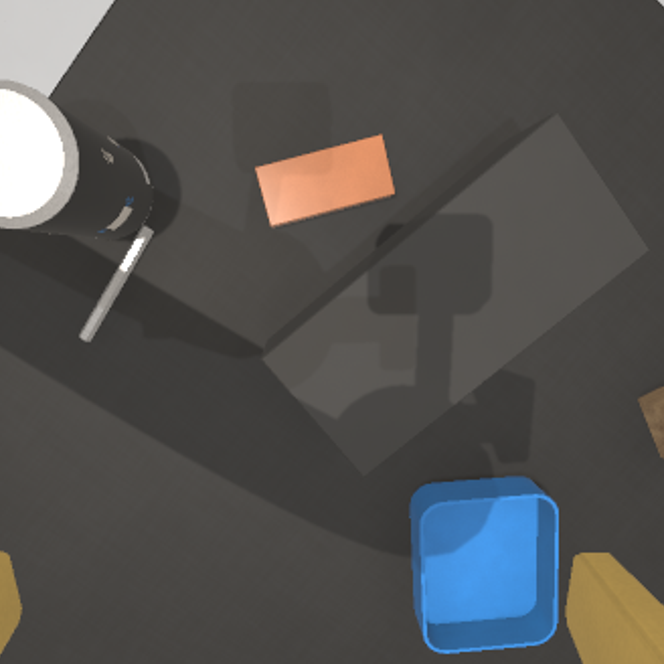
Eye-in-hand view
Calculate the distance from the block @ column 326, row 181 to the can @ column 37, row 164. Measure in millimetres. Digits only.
160

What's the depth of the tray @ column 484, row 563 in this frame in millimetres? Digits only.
406

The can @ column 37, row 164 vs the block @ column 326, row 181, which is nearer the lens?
can

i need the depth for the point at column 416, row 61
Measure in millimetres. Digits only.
372

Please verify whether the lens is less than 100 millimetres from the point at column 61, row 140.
nope

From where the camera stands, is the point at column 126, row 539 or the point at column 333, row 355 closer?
point at column 333, row 355

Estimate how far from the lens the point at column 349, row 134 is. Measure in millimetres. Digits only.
374

